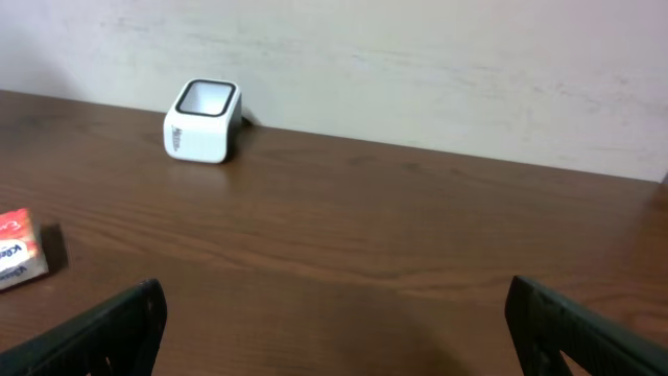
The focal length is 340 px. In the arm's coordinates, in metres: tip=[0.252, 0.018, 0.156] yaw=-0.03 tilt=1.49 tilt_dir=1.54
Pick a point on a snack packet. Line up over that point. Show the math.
Snack packet: pixel (24, 265)
Going straight down, the gripper lands: below the image
Gap right in the image ≈ -0.236 m
Gap up in the image ≈ 0.136 m
Image right, in the arm's axes = (cos(yaw), sin(yaw)) = (cos(-0.03), sin(-0.03)) = (1.000, -0.030)
Image up, in the arm's axes = (-sin(yaw), cos(yaw)) = (0.030, 1.000)
Move = gap right × image right + gap up × image up = -0.236 × (1.000, -0.030) + 0.136 × (0.030, 1.000) = (-0.232, 0.143) m
New position = tip + move = (0.252, 0.018) + (-0.232, 0.143) = (0.020, 0.161) m
Length of the move = √((-0.232)² + 0.143²) = 0.273 m
Lined up already (within 0.02 m)? 0.273 ≥ 0.02, so no
